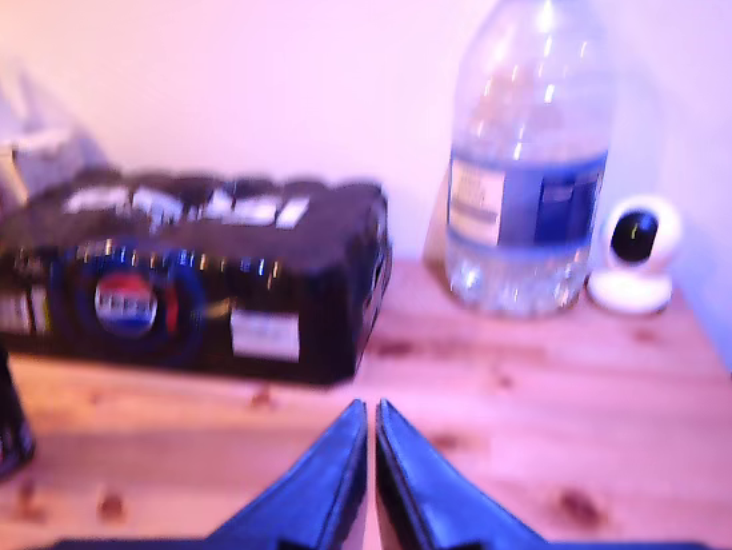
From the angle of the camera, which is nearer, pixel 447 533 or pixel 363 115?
pixel 447 533

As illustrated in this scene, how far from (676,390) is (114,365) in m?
0.516

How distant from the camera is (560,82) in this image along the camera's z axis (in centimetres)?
53.7

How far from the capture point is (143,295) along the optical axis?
531 millimetres

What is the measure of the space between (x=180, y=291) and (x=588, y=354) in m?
0.386

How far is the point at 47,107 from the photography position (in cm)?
78.2

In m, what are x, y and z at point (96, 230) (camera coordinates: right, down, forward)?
(-0.255, -0.042, 0.573)

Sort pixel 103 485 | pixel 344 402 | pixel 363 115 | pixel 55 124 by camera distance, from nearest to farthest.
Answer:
1. pixel 103 485
2. pixel 344 402
3. pixel 363 115
4. pixel 55 124

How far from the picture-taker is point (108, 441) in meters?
0.485

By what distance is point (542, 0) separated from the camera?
1.806 ft

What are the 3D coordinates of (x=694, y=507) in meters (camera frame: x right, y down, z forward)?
(0.227, 0.161, 0.417)

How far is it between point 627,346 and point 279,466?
36.0cm

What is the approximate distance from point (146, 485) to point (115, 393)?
0.126 m

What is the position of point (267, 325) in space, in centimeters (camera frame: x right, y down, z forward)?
(-8.5, 4.3, 51.7)

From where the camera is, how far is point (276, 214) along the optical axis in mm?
609

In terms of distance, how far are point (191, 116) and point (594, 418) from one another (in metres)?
0.564

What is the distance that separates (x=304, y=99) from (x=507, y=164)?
265mm

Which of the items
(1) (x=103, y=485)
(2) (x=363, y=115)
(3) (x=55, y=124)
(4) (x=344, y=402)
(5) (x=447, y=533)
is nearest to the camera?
(5) (x=447, y=533)

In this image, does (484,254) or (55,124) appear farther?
(55,124)

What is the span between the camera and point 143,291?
0.529 m

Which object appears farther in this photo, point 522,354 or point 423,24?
point 423,24

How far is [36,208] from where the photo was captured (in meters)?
0.632

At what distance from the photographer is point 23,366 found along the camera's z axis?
1.902 ft
